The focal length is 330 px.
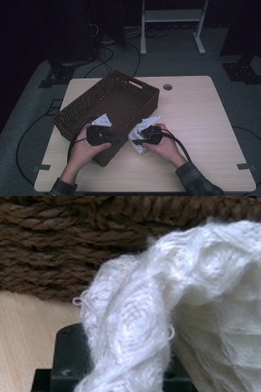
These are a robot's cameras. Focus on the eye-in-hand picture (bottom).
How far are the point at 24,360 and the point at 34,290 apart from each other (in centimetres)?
3.2

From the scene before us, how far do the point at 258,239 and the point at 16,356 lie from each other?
10.8cm

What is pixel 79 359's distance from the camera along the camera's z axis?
0.08m

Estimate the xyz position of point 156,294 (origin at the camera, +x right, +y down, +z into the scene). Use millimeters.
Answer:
(5, 0, 71)

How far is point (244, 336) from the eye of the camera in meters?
0.09

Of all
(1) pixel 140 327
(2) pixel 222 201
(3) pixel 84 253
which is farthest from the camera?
(3) pixel 84 253

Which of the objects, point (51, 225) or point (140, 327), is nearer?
point (140, 327)

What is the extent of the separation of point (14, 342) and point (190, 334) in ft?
0.28

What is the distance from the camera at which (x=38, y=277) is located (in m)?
0.14

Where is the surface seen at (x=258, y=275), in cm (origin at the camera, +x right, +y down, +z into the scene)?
(2.7, -0.4, 7.7)

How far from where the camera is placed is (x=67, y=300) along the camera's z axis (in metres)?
0.15

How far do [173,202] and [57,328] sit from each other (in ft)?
0.27

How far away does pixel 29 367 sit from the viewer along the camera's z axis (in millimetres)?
138

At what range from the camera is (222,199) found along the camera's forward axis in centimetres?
9.3

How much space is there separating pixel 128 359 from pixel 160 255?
2.3 cm

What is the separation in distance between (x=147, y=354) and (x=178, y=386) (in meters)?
0.02

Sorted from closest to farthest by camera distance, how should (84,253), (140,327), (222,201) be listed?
(140,327) → (222,201) → (84,253)

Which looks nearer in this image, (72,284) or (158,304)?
(158,304)

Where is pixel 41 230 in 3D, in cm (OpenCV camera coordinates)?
(-3.1, -2.2, 11.3)

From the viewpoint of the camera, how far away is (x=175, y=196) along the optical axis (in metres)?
0.09

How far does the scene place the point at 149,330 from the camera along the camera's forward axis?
68 mm

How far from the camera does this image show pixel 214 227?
0.07m

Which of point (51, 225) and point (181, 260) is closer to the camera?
point (181, 260)
